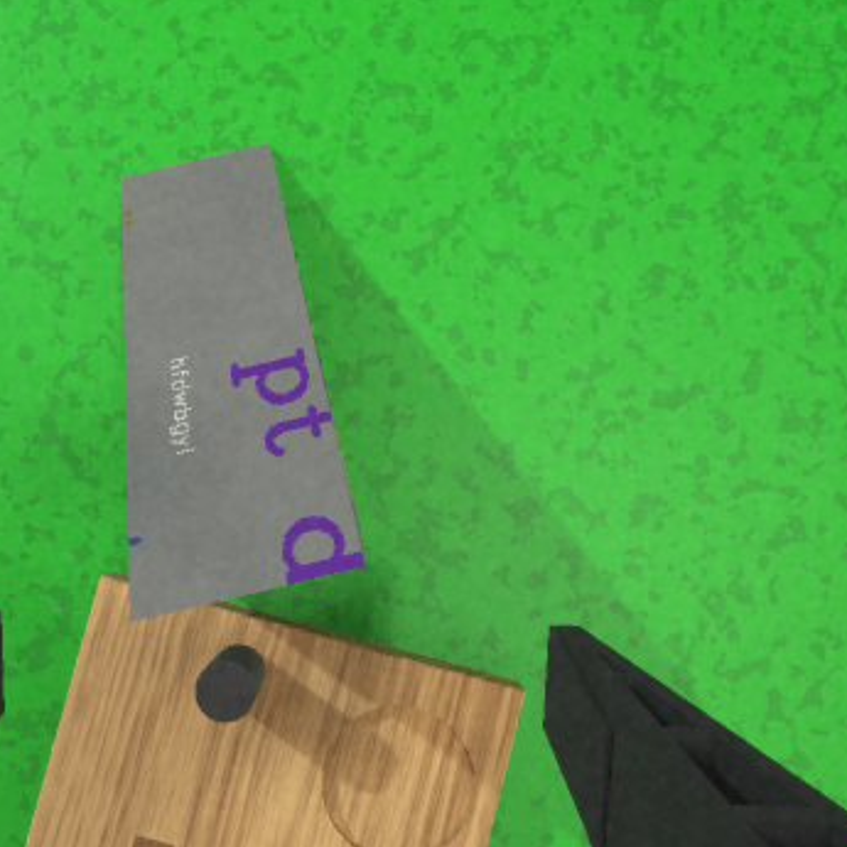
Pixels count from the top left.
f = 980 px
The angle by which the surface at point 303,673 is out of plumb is 90°.
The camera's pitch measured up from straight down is 6°.
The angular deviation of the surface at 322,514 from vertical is 51°.
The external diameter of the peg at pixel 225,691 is 1.4 cm.
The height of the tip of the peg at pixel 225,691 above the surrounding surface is 2.5 cm.
